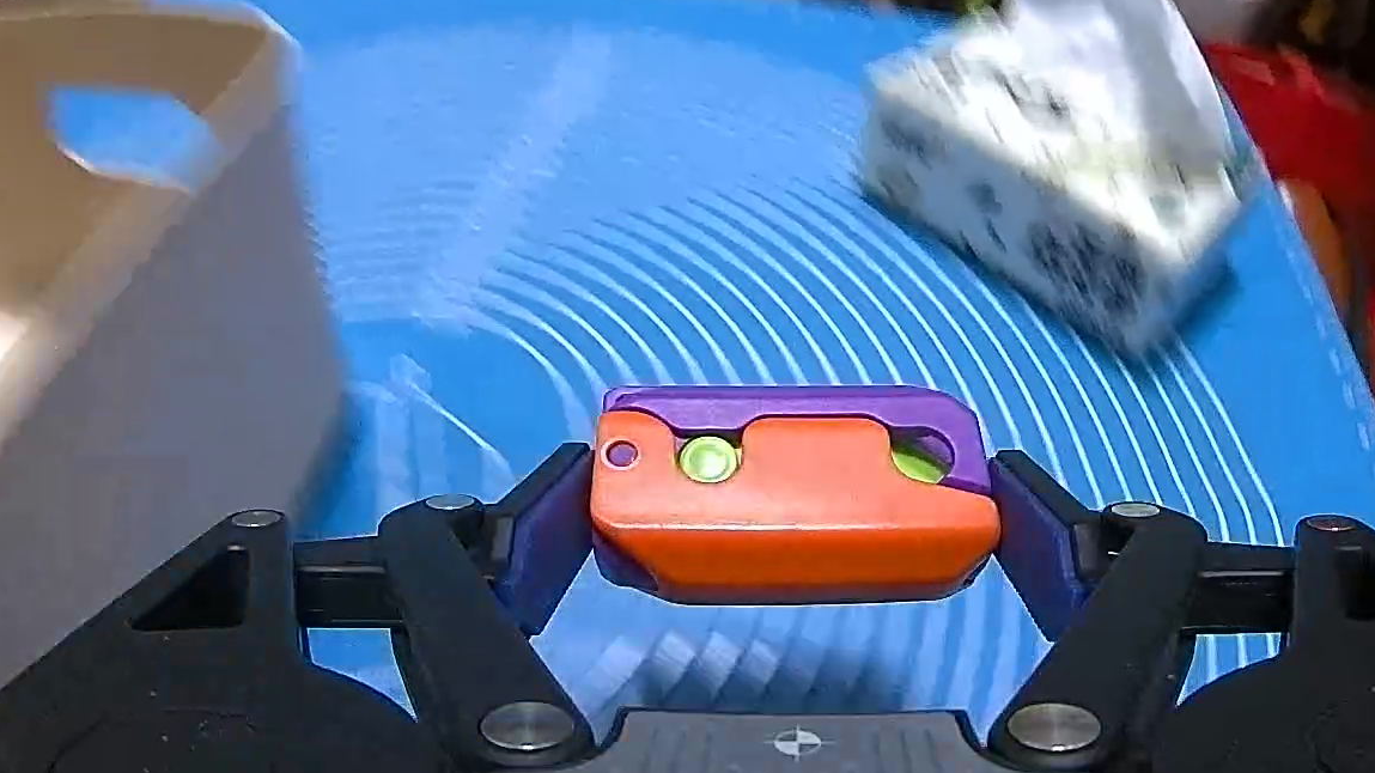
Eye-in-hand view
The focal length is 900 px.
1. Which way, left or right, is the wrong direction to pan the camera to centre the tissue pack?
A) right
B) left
B) left
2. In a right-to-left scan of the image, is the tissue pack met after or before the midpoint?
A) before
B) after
A) before
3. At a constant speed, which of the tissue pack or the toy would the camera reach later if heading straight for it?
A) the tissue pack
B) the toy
A) the tissue pack
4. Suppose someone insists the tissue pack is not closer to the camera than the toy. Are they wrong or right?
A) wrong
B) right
B) right
